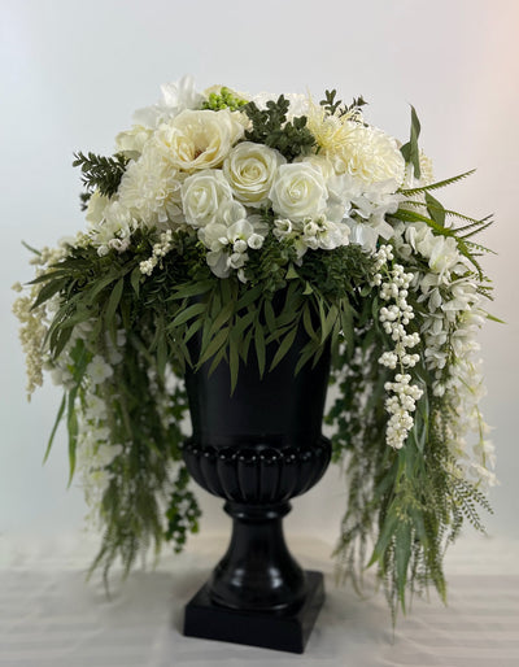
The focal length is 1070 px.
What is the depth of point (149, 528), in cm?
169.9
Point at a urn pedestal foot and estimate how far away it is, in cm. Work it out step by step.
Location: (257, 622)
Opposite edges: (184, 624), (317, 615)
Size in pixels = √((317 - 184)² + (624 - 615)²) = 133 px
True size ≈ 18.4 cm
Distance from the camera = focal length × true size / size in pixels = 1070 × 18.4 / 133 = 148.0 cm
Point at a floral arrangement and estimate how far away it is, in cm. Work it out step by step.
Location: (221, 280)
Opposite edges: (77, 164), (489, 483)
Size in pixels = √((489 - 77)² + (483 - 164)²) = 521 px
True size ≈ 66.5 cm
Distance from the camera = focal length × true size / size in pixels = 1070 × 66.5 / 521 = 136.6 cm
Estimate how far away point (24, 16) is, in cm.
192.4
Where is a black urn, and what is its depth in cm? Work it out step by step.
Location: (258, 493)
Opposite edges: (253, 644), (271, 343)
Size in pixels = √((271 - 253)² + (644 - 343)²) = 302 px
True size ≈ 41.3 cm
Distance from the camera = focal length × true size / size in pixels = 1070 × 41.3 / 302 = 146.3 cm
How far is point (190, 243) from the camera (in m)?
1.337
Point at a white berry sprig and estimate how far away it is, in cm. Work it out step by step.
Location: (402, 344)
Opposite edges: (387, 245), (402, 445)
Size in pixels = √((402 - 387)² + (445 - 245)²) = 201 px
True size ≈ 24.3 cm
Distance from the camera = focal length × true size / size in pixels = 1070 × 24.3 / 201 = 129.4 cm
